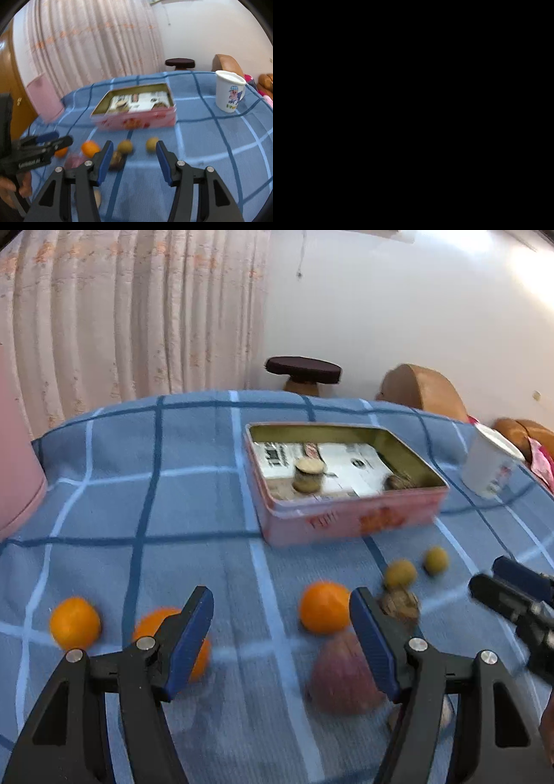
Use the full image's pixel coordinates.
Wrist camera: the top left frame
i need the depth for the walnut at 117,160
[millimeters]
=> Close to 163 millimeters.
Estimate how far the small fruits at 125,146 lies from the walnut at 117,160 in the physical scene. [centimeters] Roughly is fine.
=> Best guess: 3 centimeters.
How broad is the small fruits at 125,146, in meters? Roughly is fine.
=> Probably around 0.03 meters.
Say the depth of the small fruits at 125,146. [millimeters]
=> I'd estimate 182 millimeters.
